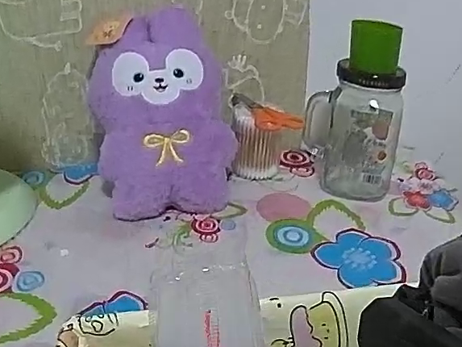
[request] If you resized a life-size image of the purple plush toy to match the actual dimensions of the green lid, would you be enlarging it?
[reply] No
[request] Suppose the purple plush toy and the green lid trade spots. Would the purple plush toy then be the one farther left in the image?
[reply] No
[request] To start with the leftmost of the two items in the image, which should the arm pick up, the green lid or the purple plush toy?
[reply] The purple plush toy
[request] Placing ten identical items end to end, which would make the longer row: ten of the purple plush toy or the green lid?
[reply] The purple plush toy
